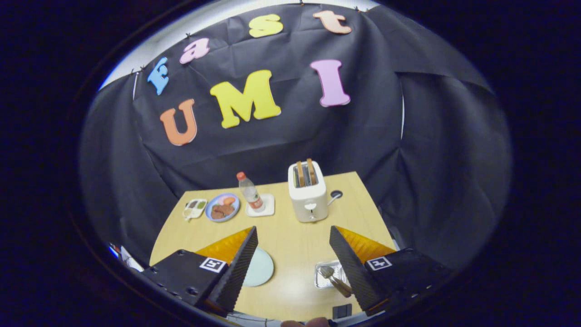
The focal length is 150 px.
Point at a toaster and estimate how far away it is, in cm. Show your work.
Location: (308, 195)
Edges: (289, 196), (326, 186)
Span in pixels = sqrt((326 - 289)**2 + (196 - 186)**2) = 38 px
Actual span ~ 12.0 cm
Depth = focal length * actual span / span in pixels = 150 * 12.0 / 38 = 47.4 cm
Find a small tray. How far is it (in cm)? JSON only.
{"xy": [194, 209], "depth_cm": 63.0}
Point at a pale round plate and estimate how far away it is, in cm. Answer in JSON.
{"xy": [261, 268], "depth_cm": 35.4}
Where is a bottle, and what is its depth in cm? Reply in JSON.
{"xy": [250, 193], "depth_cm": 53.8}
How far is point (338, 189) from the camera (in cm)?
65.4
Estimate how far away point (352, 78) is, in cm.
56.0
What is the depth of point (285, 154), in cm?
80.3
